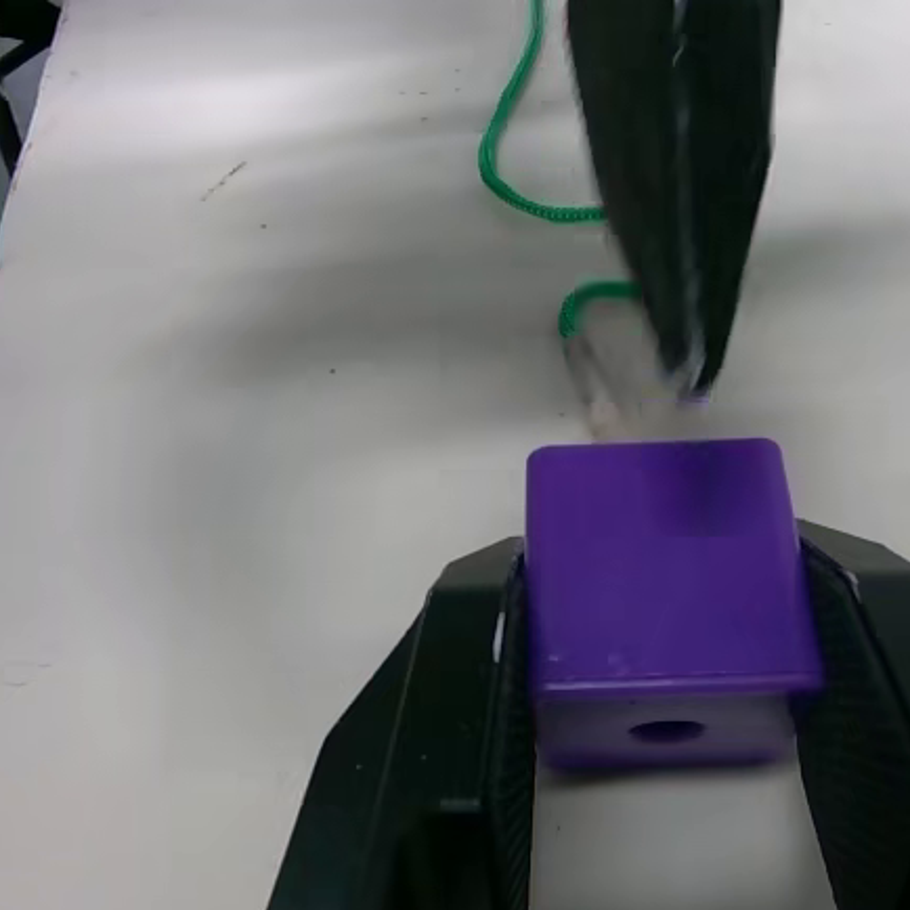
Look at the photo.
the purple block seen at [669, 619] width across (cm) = 2.7
